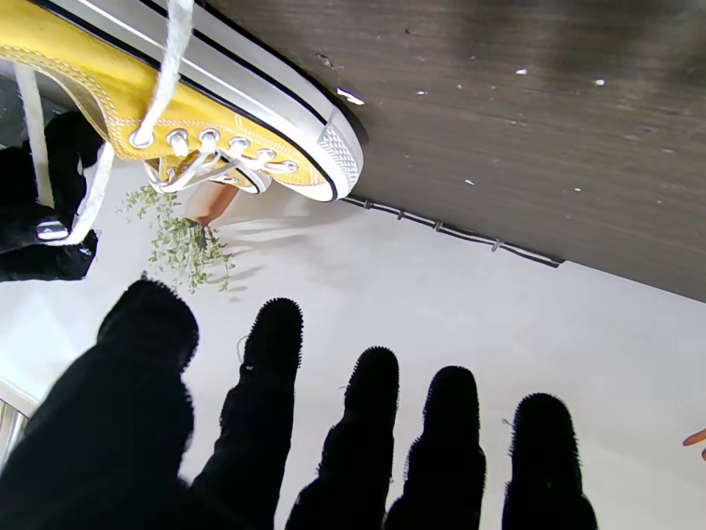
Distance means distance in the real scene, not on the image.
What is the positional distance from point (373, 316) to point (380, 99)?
1.057 ft

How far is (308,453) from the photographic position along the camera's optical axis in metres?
0.492

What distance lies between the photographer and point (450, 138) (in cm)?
24.2

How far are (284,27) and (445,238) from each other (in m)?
0.355

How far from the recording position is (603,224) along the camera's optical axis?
11.45 inches

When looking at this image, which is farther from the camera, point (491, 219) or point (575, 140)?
point (491, 219)

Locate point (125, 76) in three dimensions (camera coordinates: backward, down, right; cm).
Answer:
(-16.6, -7.8, -9.5)

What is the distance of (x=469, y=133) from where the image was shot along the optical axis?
225mm

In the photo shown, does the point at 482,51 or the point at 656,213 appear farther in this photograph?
the point at 656,213

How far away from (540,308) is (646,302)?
10.0cm

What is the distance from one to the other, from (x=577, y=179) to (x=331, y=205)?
368 millimetres

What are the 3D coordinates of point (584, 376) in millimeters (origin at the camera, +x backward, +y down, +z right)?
(-429, 118, 242)

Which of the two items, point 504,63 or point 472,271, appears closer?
point 504,63

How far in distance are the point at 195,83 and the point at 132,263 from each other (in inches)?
21.82

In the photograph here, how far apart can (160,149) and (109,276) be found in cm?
55.0

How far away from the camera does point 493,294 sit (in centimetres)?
46.6

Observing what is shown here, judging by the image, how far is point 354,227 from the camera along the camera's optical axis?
0.543m

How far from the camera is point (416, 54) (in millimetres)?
166

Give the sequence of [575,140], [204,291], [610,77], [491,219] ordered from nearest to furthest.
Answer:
1. [610,77]
2. [575,140]
3. [491,219]
4. [204,291]

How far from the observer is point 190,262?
0.609m

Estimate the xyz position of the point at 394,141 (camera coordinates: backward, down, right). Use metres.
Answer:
(-0.285, -0.085, 0.028)

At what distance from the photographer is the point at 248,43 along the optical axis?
0.193 m

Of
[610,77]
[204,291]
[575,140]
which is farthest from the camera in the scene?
[204,291]
